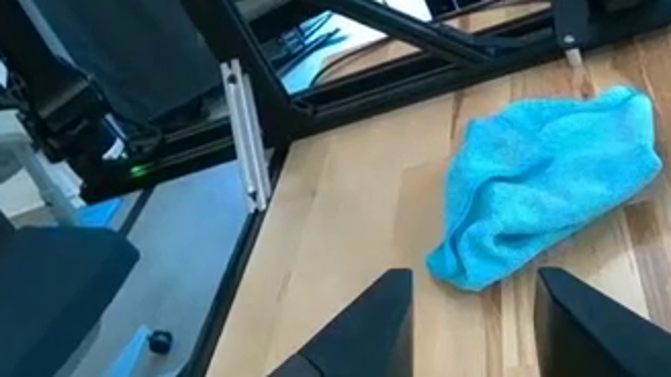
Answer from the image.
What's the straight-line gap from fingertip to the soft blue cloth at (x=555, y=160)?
The soft blue cloth at (x=555, y=160) is 14.7 in away.
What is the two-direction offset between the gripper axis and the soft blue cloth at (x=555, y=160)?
Aligning the claw with the soft blue cloth at (x=555, y=160) in gripper coordinates takes 3.4 in right and 3.8 in down.
